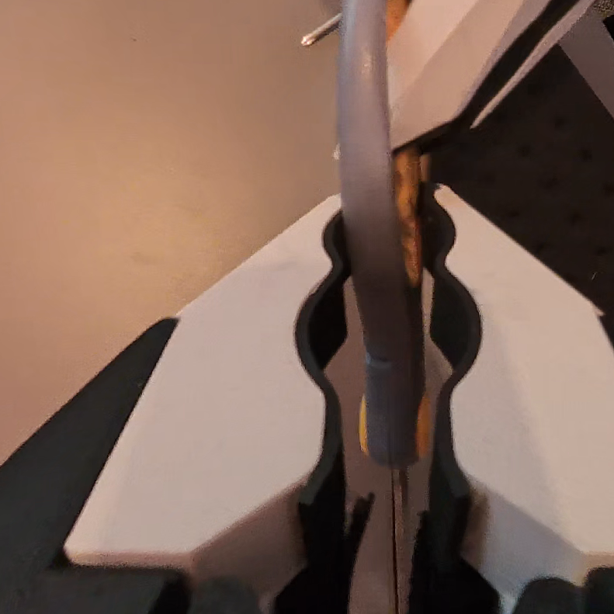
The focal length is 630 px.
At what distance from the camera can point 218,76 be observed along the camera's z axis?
302 millimetres

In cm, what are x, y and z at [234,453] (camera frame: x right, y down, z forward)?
(-0.8, 1.7, 7.7)

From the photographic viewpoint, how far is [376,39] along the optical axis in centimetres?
10.5

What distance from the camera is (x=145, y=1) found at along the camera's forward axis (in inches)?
11.76

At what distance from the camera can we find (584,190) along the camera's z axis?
11.74 inches

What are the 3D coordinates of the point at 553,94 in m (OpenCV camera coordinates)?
(0.126, -0.108, 0.296)

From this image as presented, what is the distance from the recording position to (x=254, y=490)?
0.072 meters

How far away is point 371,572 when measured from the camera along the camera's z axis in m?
0.312

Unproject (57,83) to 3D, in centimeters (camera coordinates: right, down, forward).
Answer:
(-11.1, -10.3, 29.6)

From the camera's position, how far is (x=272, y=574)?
7.5 centimetres

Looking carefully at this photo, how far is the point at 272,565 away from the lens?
7.4cm

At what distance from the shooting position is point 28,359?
0.974ft
